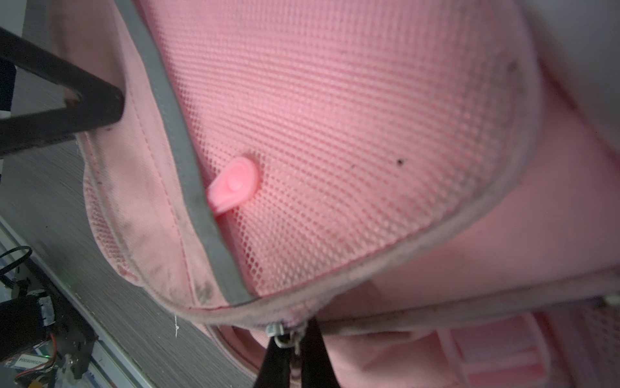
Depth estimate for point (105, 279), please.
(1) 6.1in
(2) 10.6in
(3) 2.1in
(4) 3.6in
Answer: 2
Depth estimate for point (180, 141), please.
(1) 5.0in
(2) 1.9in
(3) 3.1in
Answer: 3
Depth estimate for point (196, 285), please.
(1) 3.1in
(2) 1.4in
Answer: 1
